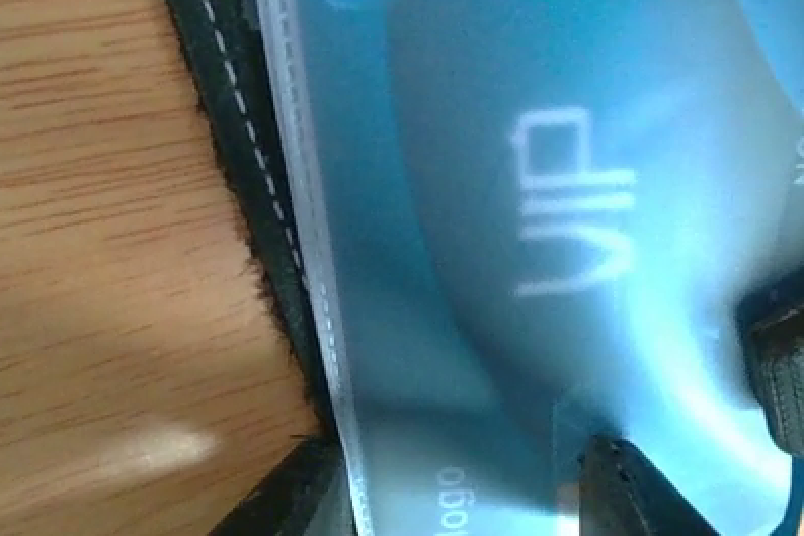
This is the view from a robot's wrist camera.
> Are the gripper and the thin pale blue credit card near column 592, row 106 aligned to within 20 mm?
Nope.
